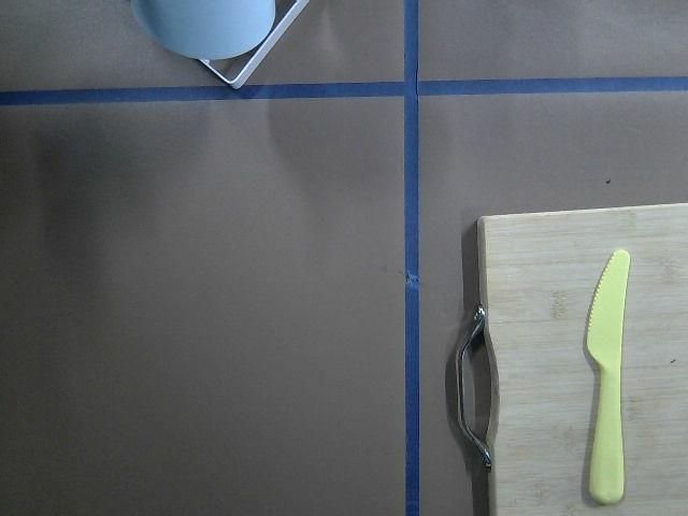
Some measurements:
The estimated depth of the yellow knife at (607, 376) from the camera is 33 cm.
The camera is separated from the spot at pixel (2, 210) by 34 cm.
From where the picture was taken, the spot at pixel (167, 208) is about 34 cm away.
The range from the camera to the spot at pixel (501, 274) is 33 cm.
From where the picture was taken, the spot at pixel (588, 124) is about 34 cm away.
